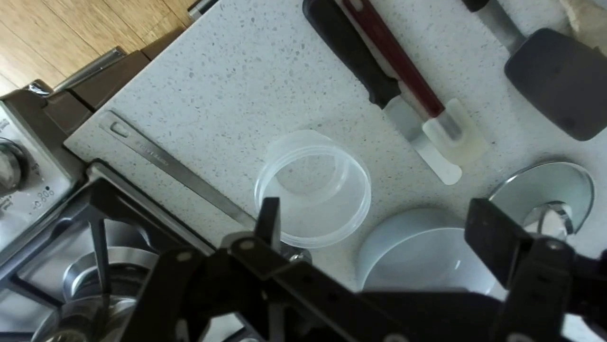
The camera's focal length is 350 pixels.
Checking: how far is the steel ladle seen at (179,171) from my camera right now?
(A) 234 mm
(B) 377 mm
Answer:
B
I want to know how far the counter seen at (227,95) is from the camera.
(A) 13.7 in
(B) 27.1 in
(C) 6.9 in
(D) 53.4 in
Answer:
A
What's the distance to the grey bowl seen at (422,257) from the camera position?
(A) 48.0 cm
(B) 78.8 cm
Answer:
A
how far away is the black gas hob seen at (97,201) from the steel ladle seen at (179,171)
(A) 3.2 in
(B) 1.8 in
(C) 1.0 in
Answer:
A
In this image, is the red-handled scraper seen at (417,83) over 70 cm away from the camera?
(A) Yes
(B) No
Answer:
B
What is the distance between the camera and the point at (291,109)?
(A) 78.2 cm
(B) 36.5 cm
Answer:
B
